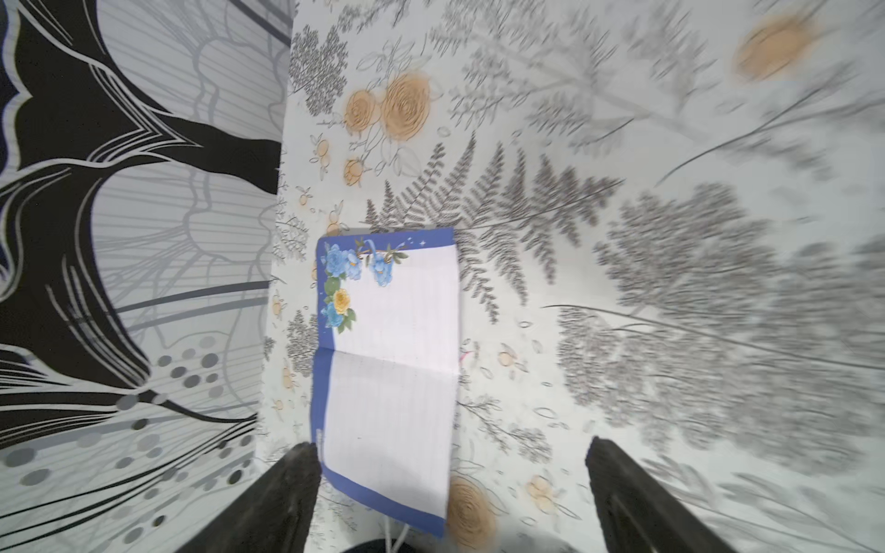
The lateral offset of the letter paper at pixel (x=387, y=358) from the gripper fingertips is 4.2 centimetres to the left.
Counting only the direction the gripper points, the letter paper is ahead of the jaw tips by 11.0 centimetres.
